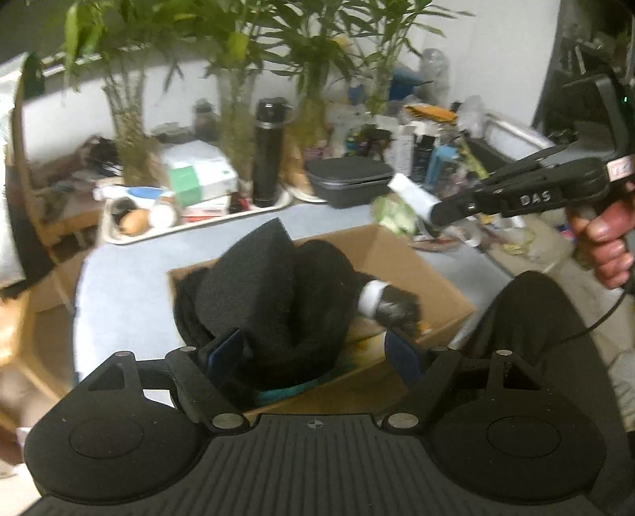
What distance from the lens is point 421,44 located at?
1195 millimetres

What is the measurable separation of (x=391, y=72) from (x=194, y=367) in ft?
3.081

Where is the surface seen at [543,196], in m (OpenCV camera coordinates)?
(0.134, -0.037, 0.136)

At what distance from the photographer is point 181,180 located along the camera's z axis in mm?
542

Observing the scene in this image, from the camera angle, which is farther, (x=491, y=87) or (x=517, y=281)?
(x=491, y=87)

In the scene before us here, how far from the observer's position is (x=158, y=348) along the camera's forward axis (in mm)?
357

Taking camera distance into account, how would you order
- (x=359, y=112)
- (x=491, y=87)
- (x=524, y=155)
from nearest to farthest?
(x=524, y=155)
(x=359, y=112)
(x=491, y=87)

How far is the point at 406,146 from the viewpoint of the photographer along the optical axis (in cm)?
77.7

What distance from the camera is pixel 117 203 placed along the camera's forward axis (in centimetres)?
52.1

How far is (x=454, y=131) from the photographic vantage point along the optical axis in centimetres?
82.3

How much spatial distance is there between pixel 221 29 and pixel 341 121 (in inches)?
18.22

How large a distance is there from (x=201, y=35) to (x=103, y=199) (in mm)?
447

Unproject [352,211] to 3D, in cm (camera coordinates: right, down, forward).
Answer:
(8.2, -11.0, 68.6)

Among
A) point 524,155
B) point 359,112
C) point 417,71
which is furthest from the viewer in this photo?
point 417,71

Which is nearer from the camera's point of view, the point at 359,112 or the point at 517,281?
the point at 517,281

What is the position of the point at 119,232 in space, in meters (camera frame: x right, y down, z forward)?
(-0.401, -0.054, 0.503)

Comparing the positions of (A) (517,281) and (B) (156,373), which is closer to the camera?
(B) (156,373)

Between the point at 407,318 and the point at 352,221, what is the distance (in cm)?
39.8

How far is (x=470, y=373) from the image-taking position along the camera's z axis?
8.3 cm

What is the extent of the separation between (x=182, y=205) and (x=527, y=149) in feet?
2.963

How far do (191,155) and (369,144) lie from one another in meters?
0.493

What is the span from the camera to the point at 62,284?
0.615 metres

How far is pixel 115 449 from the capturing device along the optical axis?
4.1 centimetres
